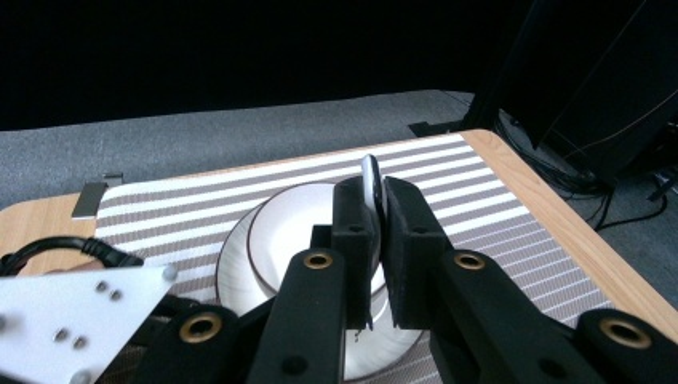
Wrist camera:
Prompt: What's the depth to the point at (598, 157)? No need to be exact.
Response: I'd say 121 centimetres.

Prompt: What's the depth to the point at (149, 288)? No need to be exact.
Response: I'd say 16 centimetres.

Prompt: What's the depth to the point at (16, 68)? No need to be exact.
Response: I'd say 102 centimetres.

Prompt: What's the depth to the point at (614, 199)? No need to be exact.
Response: I'd say 137 centimetres.

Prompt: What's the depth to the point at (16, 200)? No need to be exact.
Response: I'd say 112 centimetres.

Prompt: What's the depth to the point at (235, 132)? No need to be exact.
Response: I'd say 145 centimetres.

